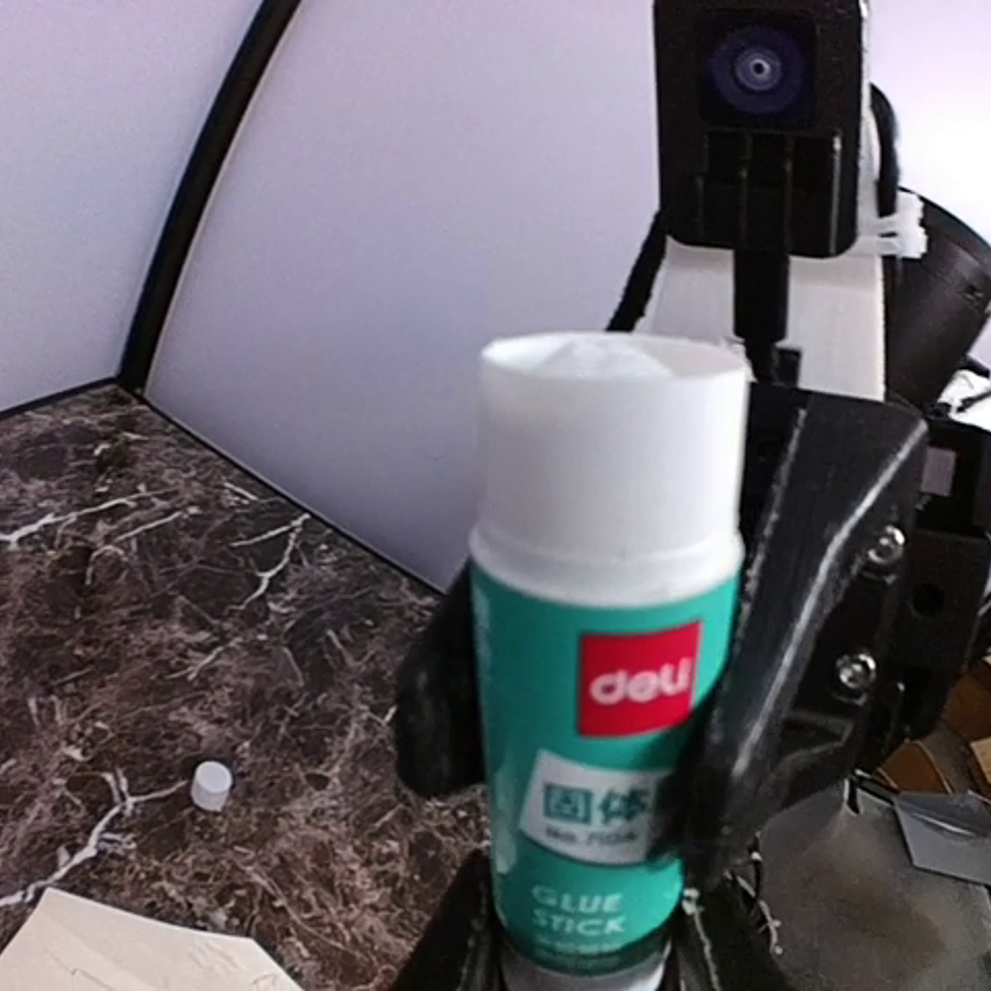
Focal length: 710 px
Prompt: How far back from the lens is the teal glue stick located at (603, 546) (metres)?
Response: The camera is 0.051 metres from the teal glue stick located at (603, 546).

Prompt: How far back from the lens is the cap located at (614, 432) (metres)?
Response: The camera is 0.049 metres from the cap located at (614, 432).

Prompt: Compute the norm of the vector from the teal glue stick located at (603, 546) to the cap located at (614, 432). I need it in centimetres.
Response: Approximately 0.8 centimetres.

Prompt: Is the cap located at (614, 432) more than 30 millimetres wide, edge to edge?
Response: Nope.

